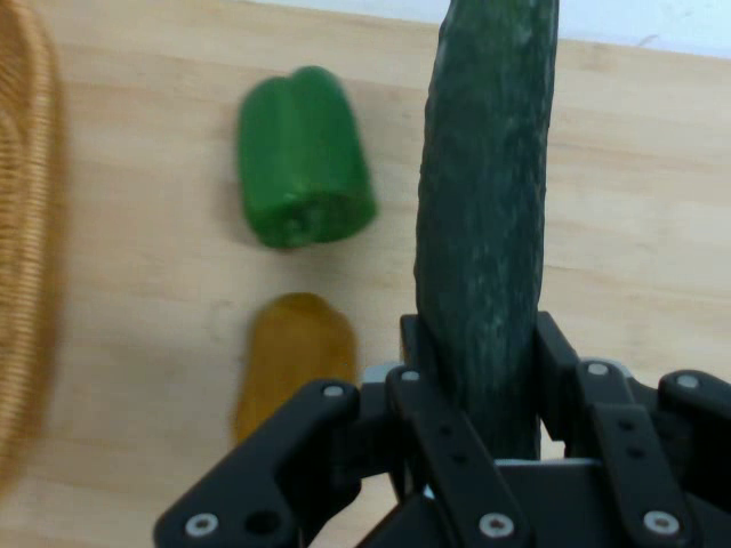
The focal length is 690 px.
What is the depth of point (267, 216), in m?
0.322
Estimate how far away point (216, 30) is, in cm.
41.0
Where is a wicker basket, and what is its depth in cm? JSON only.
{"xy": [31, 174], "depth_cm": 30.6}
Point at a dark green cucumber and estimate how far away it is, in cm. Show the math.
Position in the image: (478, 271)
Edges: (417, 224), (543, 229)
Apparent size = sqrt((543 - 417)^2 + (229 - 224)^2) = 126 px
Actual size ≈ 3.2 cm
Distance = focal length * actual size / apparent size = 690 * 3.2 / 126 = 17.5 cm
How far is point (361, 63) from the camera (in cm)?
40.0
